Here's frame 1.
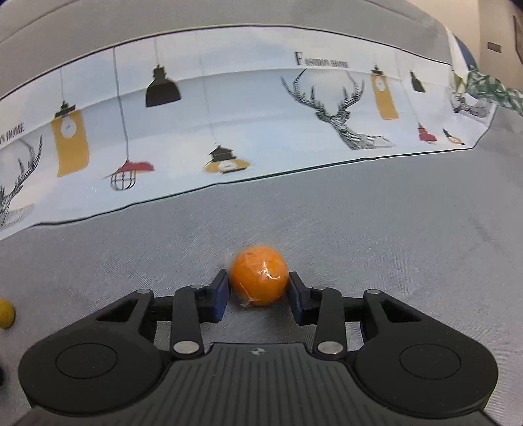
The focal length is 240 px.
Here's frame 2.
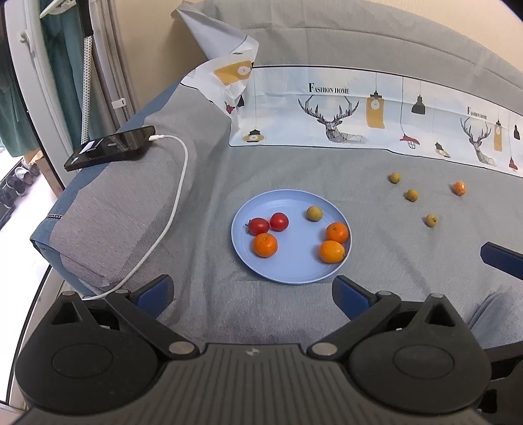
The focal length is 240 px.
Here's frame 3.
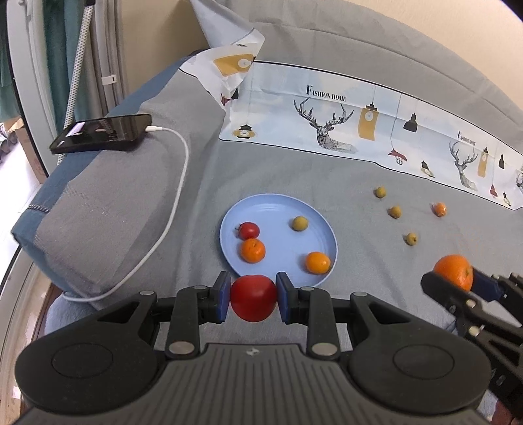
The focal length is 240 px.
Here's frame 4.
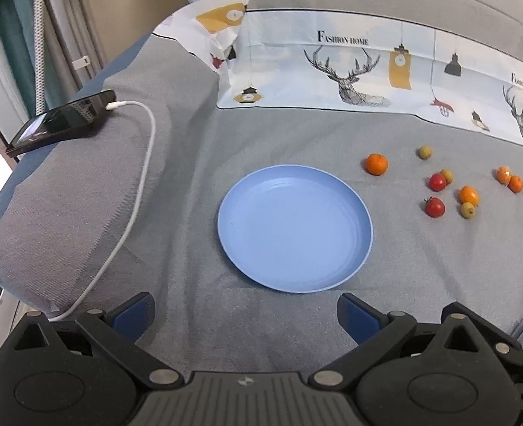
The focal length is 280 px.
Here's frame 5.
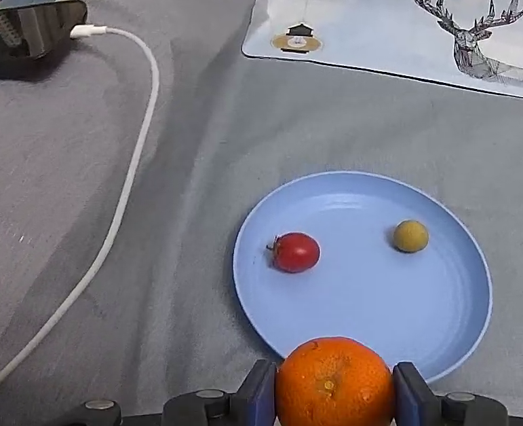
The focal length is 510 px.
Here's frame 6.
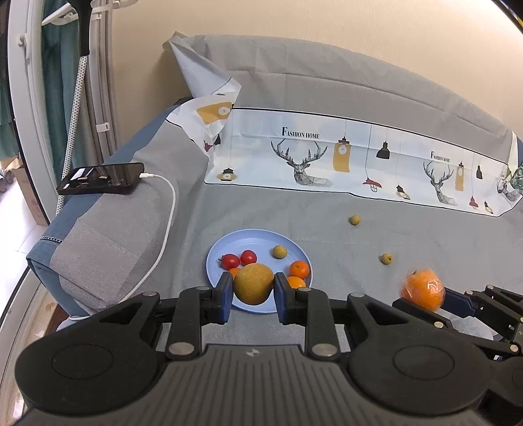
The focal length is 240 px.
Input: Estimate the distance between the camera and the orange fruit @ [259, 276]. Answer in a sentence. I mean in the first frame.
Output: The estimated depth of the orange fruit @ [259, 276] from the camera is 0.125 metres.
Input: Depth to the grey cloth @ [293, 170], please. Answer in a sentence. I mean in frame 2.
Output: The estimated depth of the grey cloth @ [293, 170] from the camera is 0.541 metres.
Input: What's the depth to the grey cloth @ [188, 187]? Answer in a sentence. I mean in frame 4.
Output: The estimated depth of the grey cloth @ [188, 187] from the camera is 0.410 metres.
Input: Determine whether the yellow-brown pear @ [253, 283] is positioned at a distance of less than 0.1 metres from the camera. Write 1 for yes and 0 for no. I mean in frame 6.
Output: 0
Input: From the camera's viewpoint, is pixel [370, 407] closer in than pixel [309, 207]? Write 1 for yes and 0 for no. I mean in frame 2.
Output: 1
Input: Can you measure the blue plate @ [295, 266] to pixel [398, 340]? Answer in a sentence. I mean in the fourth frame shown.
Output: The direct distance between the blue plate @ [295, 266] and pixel [398, 340] works out to 0.258 metres.
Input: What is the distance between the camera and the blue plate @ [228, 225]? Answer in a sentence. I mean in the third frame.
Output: The distance from the camera to the blue plate @ [228, 225] comes out to 0.404 metres.
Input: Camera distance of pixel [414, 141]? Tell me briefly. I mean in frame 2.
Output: The z-distance from the camera to pixel [414, 141] is 0.616 metres.
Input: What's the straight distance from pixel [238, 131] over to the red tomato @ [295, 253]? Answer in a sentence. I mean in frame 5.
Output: A string stretched from pixel [238, 131] to the red tomato @ [295, 253] would measure 0.175 metres.
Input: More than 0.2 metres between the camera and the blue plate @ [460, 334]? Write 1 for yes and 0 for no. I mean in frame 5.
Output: 1
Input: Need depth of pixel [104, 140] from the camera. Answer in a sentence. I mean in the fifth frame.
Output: The distance from the camera to pixel [104, 140] comes out to 0.287 metres.
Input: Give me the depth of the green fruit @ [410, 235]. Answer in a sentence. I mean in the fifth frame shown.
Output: Relative to the camera, the green fruit @ [410, 235] sits at a depth of 0.392 metres.
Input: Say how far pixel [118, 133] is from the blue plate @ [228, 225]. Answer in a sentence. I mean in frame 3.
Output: The distance from pixel [118, 133] to the blue plate @ [228, 225] is 0.228 metres.
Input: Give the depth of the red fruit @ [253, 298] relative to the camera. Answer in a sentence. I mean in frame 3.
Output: The distance from the camera to the red fruit @ [253, 298] comes out to 0.126 metres.
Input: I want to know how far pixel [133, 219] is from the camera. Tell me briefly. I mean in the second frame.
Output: The camera sees pixel [133, 219] at a depth of 0.254 metres.
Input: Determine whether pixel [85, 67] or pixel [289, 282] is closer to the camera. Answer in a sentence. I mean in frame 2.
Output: Looking at pixel [85, 67] and pixel [289, 282], what sits nearer the lens is pixel [289, 282].
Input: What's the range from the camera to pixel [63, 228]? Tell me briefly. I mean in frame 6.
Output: From the lens, pixel [63, 228] is about 0.249 metres away.
